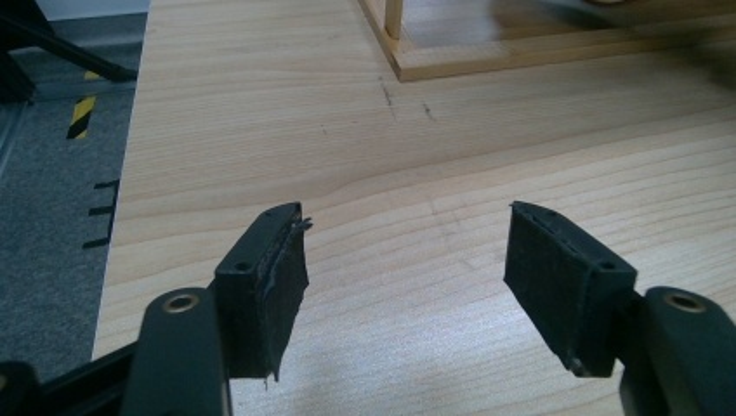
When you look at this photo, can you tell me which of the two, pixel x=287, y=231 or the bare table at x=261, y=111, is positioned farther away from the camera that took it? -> The bare table at x=261, y=111.
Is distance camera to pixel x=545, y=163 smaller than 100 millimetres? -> no
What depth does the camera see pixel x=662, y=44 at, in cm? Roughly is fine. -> Estimated at 28 centimetres.
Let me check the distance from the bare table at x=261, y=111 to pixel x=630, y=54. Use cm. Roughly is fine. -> Around 26 centimetres.
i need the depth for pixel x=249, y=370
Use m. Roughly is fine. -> 0.07 metres, roughly.
